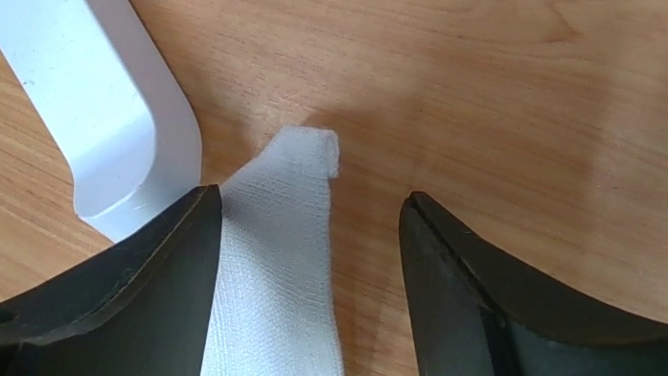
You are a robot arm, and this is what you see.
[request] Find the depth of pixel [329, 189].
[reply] around 15.4 cm
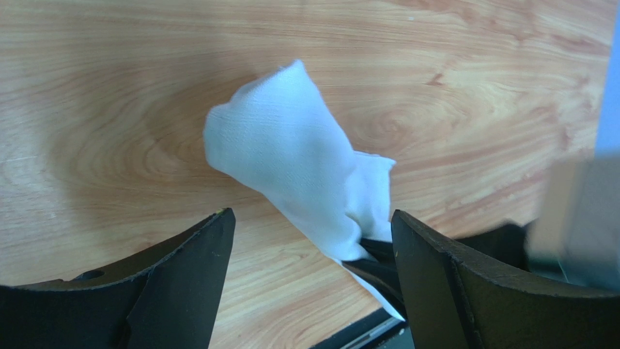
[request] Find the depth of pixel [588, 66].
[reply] around 49.9 cm
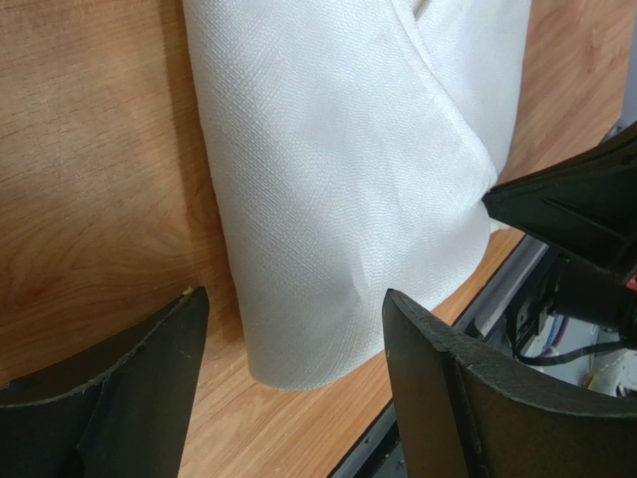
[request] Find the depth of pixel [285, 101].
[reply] around 14.6 cm
